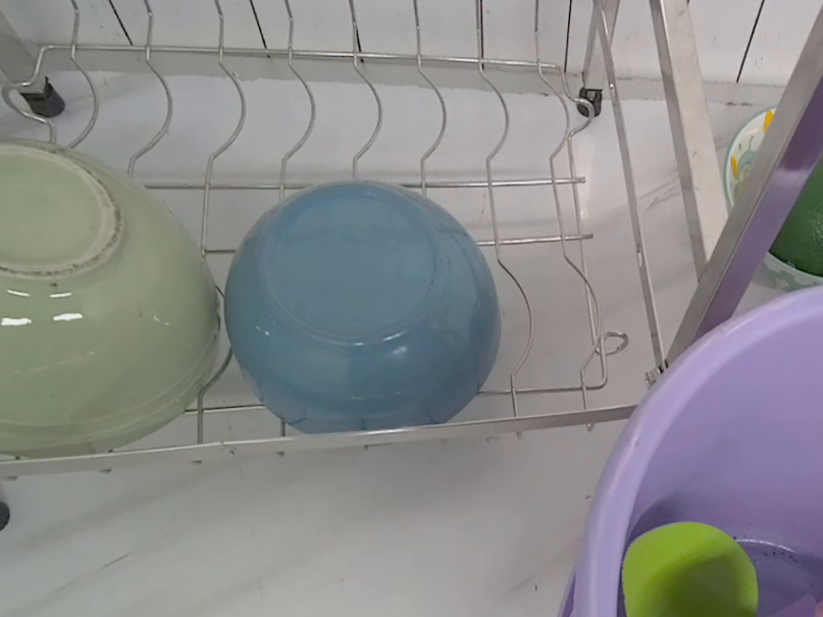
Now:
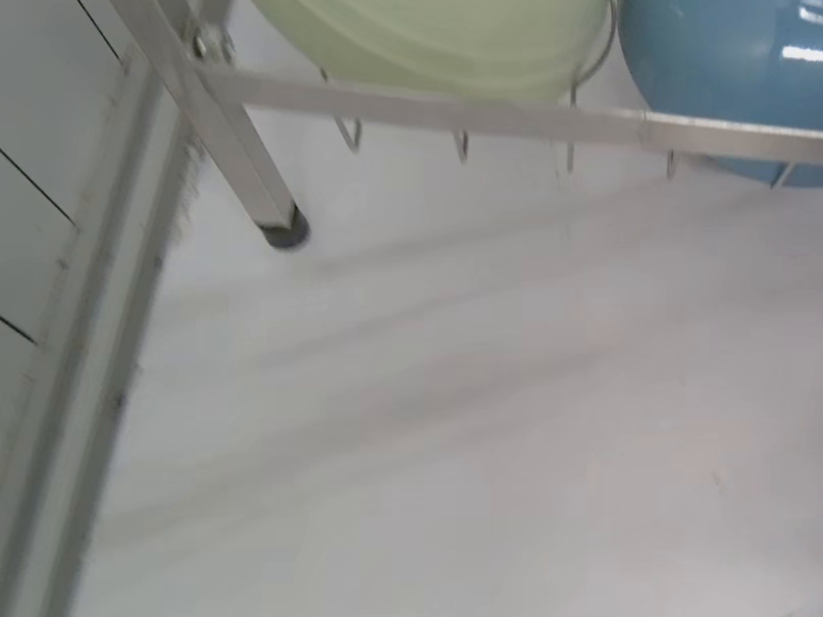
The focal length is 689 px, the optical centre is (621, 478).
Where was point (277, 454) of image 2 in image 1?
out of view
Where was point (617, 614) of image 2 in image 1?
out of view
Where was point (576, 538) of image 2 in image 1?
out of view
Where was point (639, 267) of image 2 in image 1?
[307, 493]
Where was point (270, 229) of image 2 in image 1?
out of view
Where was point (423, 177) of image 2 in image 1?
hidden
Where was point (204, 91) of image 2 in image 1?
out of view
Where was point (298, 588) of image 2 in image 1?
out of view
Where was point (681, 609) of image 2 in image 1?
out of view
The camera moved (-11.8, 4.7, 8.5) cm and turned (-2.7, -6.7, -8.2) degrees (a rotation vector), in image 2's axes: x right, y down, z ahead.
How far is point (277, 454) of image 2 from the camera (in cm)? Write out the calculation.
Same point in image 1: out of view, so can't triangulate
Estimated depth ≈ 23.1 cm
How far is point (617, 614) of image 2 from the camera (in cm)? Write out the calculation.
Same point in image 1: out of view, so can't triangulate
Estimated depth ≈ 23.0 cm
